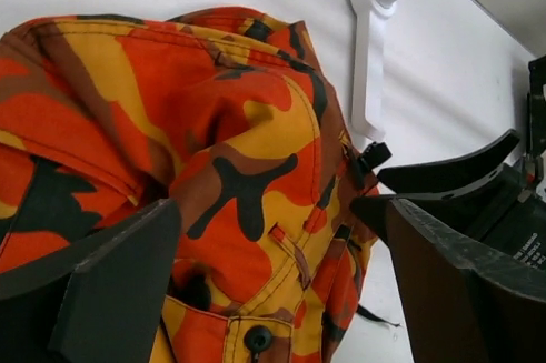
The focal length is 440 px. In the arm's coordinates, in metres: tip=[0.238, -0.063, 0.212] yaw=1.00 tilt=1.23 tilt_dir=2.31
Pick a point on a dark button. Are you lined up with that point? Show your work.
Dark button: at (259, 338)
Spot straight below the gripper: (121, 241)
Offset right in the image ≈ 0.080 m
Offset up in the image ≈ -0.065 m
Image right, in the arm's axes = (cos(yaw), sin(yaw)) = (cos(1.00), sin(1.00)) = (0.540, 0.841)
Image up, in the arm's axes = (-sin(yaw), cos(yaw)) = (-0.841, 0.540)
Move = offset right × image right + offset up × image up = 0.080 × (0.540, 0.841) + (-0.065) × (-0.841, 0.540) = (0.098, 0.032) m
New position = tip + move = (0.238, -0.063) + (0.098, 0.032) = (0.336, -0.031) m
Distance to move = √(0.098² + 0.032²) = 0.103 m
Lined up (within 0.02 m)? 0.103 ≥ 0.02, so no
